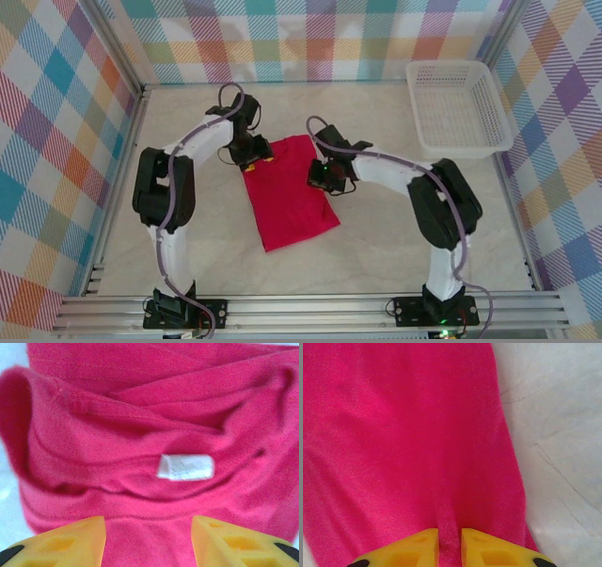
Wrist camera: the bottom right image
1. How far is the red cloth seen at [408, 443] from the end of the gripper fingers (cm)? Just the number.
5.6
